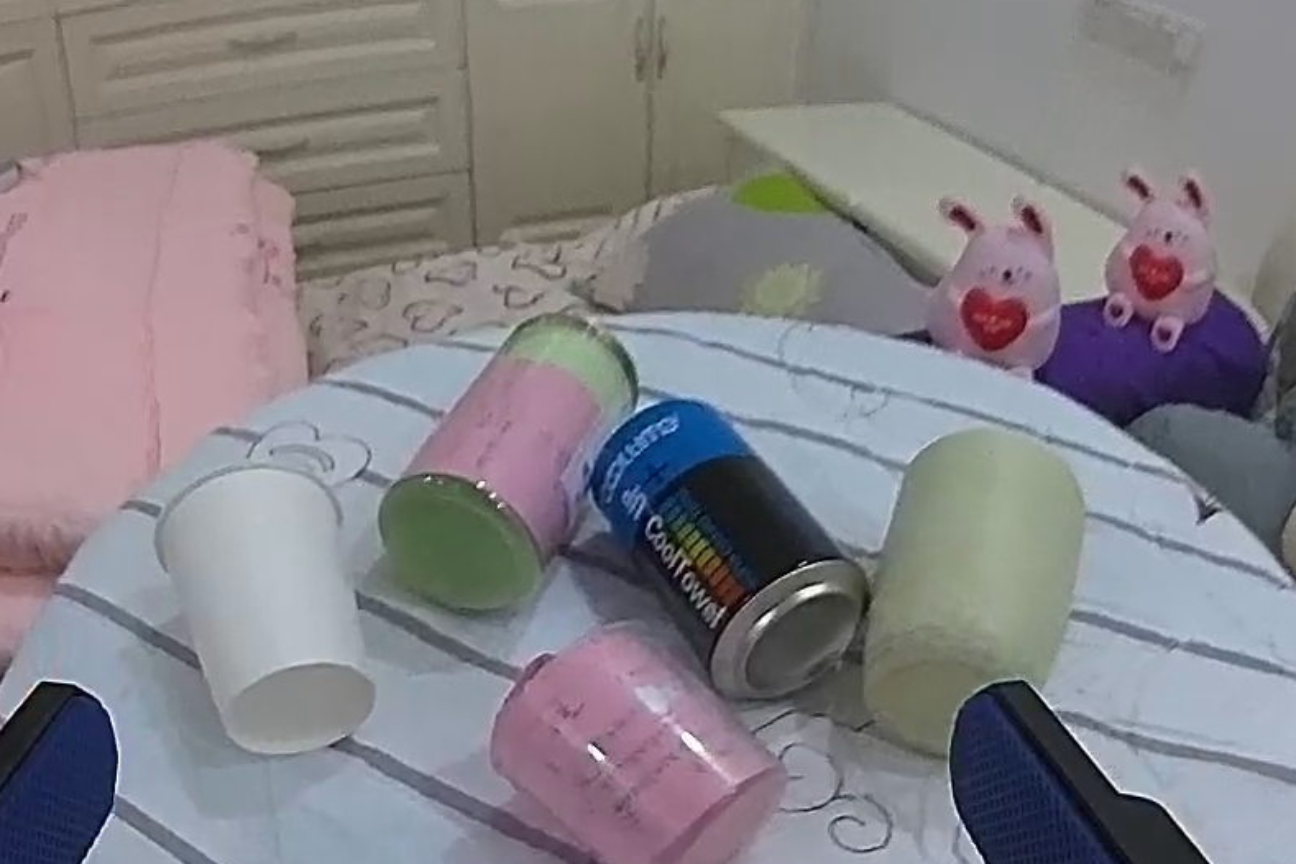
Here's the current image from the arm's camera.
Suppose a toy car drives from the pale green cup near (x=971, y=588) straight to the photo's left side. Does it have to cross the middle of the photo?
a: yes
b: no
a
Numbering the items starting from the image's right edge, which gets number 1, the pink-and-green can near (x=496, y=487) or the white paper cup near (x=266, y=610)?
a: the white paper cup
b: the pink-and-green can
b
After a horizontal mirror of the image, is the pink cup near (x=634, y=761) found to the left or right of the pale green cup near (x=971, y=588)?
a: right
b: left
a
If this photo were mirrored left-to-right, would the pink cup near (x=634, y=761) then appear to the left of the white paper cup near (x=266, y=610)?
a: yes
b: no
a
